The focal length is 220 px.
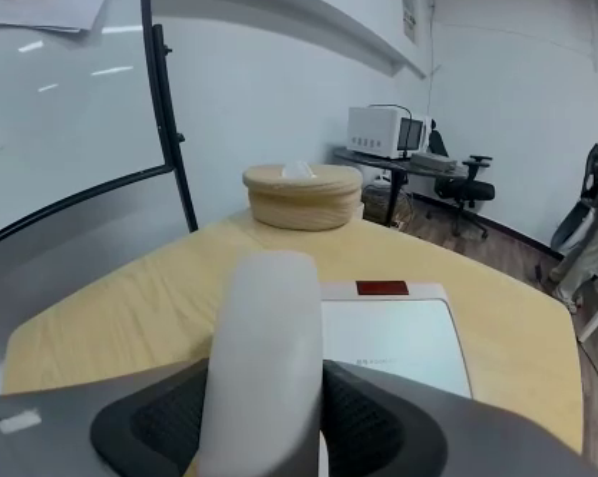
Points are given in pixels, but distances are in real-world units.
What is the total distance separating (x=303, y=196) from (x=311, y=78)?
1.060 meters

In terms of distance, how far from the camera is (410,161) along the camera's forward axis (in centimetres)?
106.6

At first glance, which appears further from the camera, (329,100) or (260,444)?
(329,100)

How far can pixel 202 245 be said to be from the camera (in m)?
0.334

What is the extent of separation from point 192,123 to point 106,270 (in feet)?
2.051

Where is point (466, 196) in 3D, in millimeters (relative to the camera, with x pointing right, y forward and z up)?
(1653, 1918, 435)

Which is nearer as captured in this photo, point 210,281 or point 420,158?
point 210,281

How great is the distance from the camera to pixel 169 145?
0.428m

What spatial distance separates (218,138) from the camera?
0.798m

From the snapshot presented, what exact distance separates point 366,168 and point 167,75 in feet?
5.498

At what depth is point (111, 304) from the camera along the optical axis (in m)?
0.215

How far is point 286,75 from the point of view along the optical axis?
923 mm

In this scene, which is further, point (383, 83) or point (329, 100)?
point (383, 83)

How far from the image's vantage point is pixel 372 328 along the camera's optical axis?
153 mm

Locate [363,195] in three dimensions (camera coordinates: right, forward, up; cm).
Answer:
(52.2, 175.3, 35.0)

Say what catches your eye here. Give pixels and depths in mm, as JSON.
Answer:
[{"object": "white handset", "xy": [260, 403], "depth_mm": 66}]

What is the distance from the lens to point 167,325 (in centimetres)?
19.9

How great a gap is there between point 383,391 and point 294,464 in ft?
0.148
